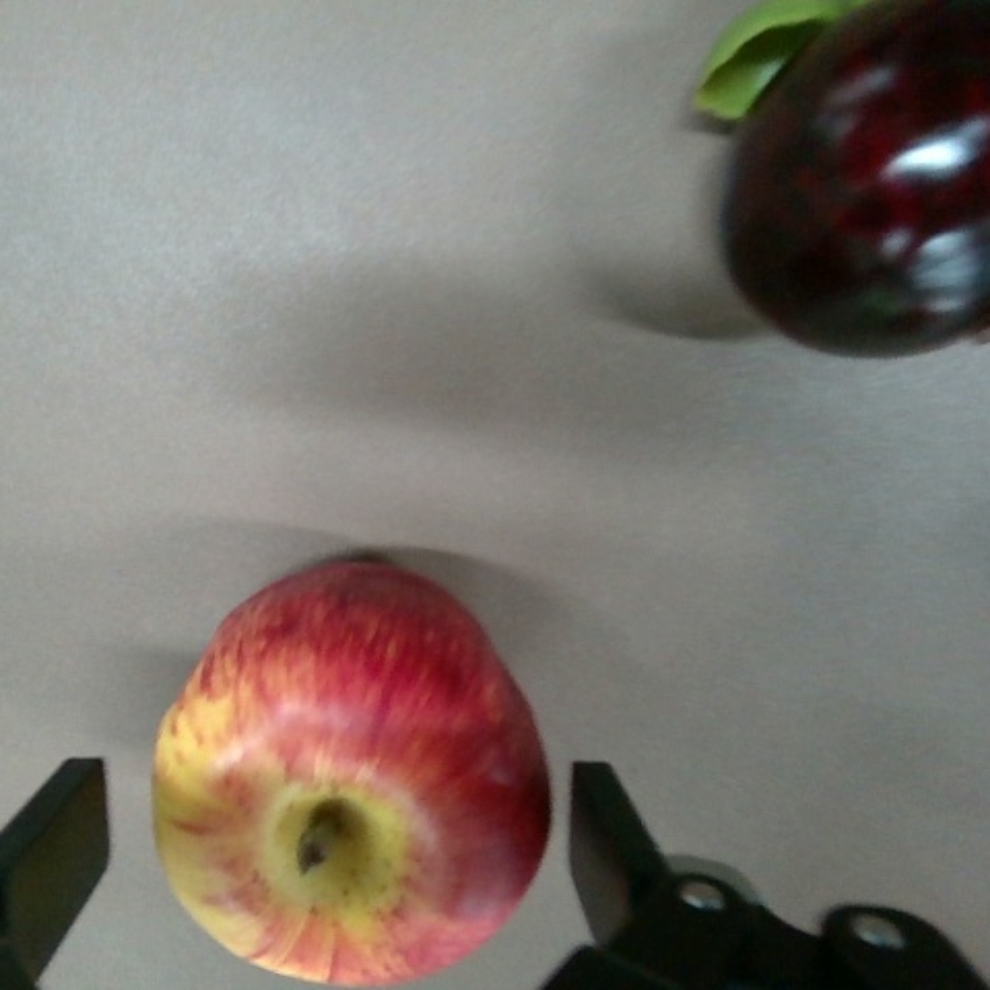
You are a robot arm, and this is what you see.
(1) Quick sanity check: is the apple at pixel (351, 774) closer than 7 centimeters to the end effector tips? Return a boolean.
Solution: True
